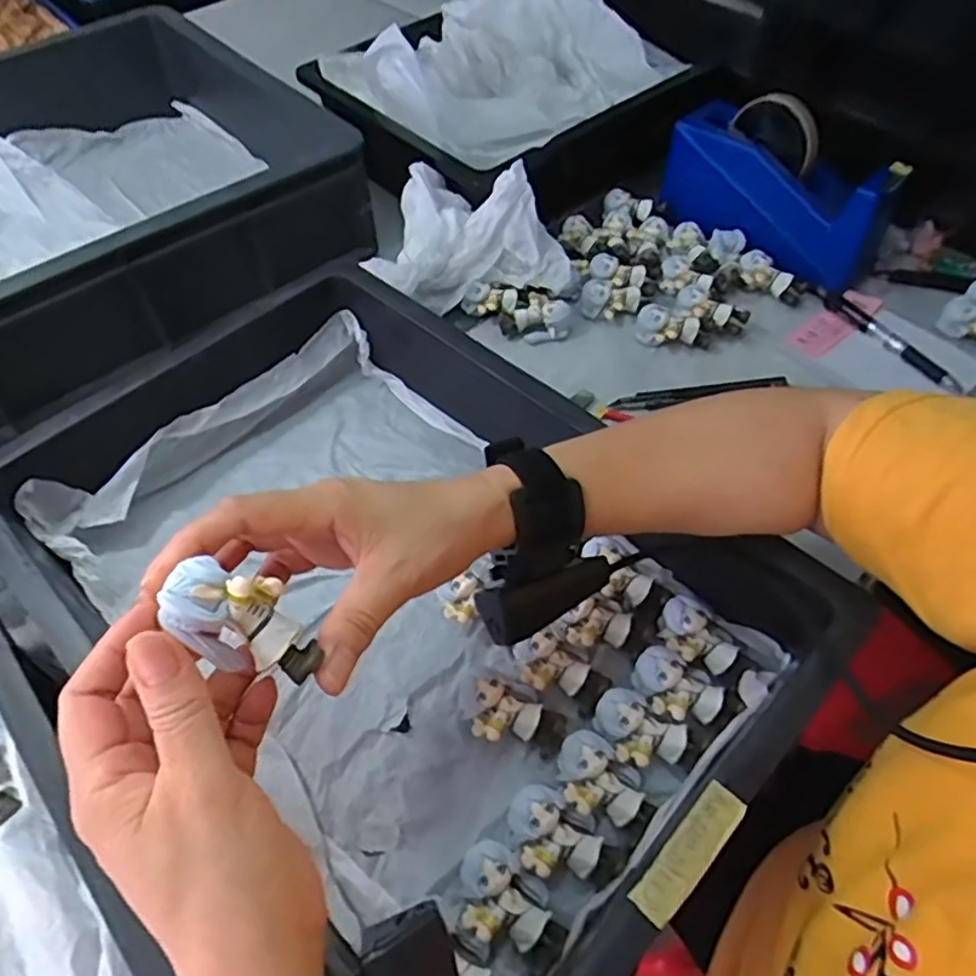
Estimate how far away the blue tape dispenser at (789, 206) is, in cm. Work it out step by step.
Endpoints: (668, 151), (883, 235)
Actual size ≈ 21.2 cm
Apparent size = √((883 − 668)² + (235 − 151)²) = 231 px
Focal length ≈ 700 px
Depth = focal length × actual size ÷ apparent size = 700 × 21.2 ÷ 231 = 64.2 cm
